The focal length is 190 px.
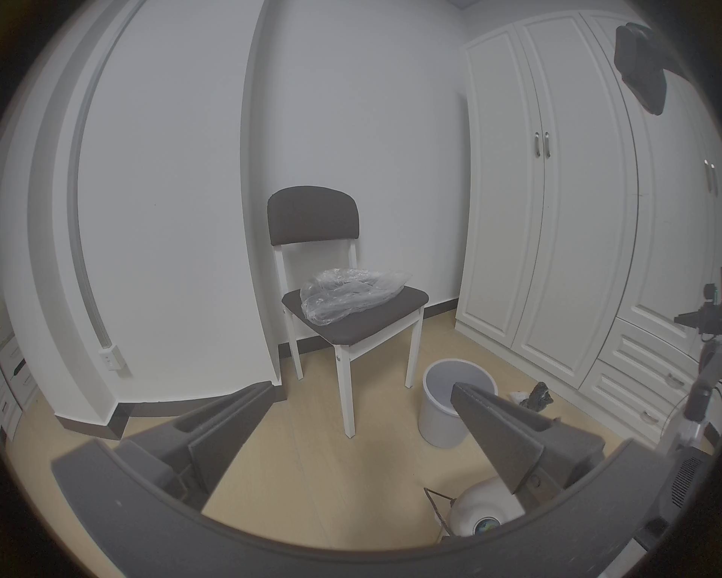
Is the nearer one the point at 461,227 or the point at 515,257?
the point at 515,257

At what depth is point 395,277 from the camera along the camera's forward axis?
656mm

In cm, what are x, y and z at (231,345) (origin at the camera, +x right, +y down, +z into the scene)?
(-43.6, 18.8, 56.9)

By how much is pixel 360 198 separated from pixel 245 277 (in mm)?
641

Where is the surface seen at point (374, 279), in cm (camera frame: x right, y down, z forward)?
(4.3, -3.4, 64.2)

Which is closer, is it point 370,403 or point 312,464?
point 312,464

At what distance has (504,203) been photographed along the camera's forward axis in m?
0.743

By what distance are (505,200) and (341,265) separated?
0.858 metres

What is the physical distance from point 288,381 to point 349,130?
1.193 metres

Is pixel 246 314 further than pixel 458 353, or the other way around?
pixel 458 353

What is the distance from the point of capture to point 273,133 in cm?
63.0

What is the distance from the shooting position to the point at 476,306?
3.322ft

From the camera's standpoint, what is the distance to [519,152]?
1.943 ft

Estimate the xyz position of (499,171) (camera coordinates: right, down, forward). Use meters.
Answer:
(0.659, -0.561, 0.712)

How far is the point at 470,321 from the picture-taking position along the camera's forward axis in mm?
1058

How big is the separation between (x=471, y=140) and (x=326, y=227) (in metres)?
0.914

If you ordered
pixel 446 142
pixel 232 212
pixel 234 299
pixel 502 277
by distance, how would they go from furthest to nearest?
pixel 446 142 > pixel 502 277 > pixel 234 299 > pixel 232 212

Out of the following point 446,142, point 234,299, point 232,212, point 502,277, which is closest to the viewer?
point 232,212

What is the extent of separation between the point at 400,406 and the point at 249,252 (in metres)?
0.779

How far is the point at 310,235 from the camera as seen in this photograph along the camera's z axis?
67.8 cm

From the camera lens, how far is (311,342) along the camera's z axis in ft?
3.301

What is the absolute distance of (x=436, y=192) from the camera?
1054mm

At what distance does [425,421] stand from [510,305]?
69.4 centimetres
